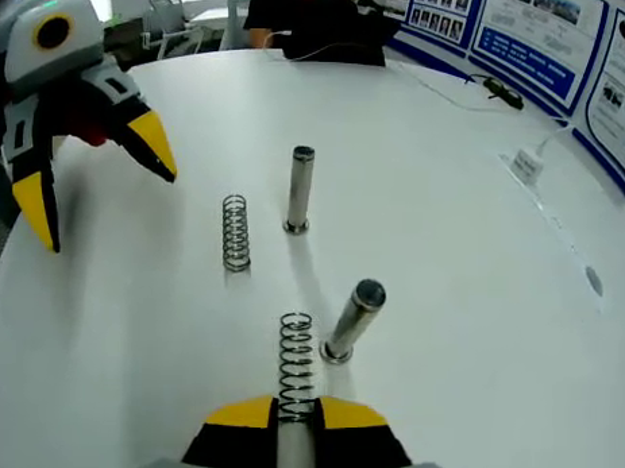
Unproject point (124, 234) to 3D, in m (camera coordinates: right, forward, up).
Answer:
(-0.127, 0.163, 0.003)

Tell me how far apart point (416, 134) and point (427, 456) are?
0.321 m

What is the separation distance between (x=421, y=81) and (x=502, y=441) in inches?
24.71

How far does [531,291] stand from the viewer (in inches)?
6.92

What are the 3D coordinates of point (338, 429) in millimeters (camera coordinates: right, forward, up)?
(9, 71, -58)

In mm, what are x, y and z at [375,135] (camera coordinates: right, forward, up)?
(69, 290, 107)

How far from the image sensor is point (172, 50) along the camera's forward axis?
66.87 inches

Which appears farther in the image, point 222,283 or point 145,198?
point 145,198

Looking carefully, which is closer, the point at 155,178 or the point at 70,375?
the point at 70,375

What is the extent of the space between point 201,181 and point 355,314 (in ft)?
0.545

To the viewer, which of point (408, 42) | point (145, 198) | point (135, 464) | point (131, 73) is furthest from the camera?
point (408, 42)

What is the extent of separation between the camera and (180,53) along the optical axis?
1.602 metres

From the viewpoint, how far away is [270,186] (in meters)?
0.209

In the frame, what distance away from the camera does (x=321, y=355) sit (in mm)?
129

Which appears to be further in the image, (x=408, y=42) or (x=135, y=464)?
(x=408, y=42)

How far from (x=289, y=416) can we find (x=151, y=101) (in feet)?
1.302

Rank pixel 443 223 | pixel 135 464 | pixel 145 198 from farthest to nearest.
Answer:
1. pixel 443 223
2. pixel 145 198
3. pixel 135 464

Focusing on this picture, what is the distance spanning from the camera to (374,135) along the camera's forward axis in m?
0.290

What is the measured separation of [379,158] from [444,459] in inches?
9.53

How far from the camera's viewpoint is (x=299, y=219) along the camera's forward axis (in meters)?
0.173

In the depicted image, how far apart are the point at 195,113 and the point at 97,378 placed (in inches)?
11.21

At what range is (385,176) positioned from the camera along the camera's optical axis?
0.782 feet

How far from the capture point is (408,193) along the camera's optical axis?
0.227 meters
